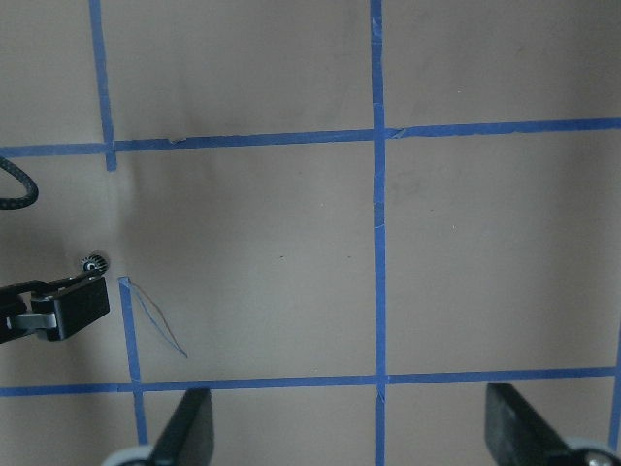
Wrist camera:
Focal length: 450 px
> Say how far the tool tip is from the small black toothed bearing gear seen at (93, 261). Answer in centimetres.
34.8 cm
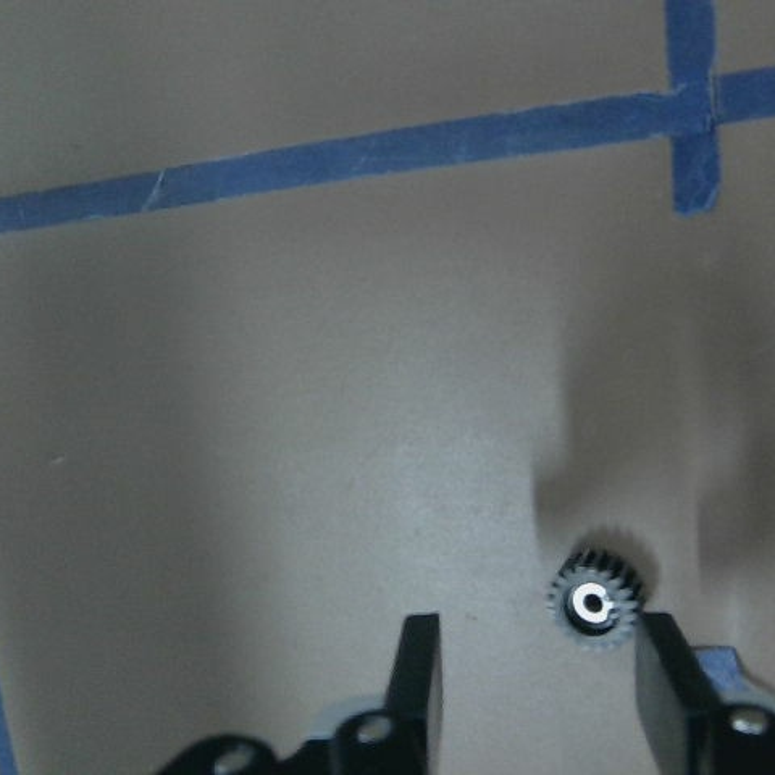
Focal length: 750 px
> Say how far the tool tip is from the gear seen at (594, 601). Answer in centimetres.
2.9 cm
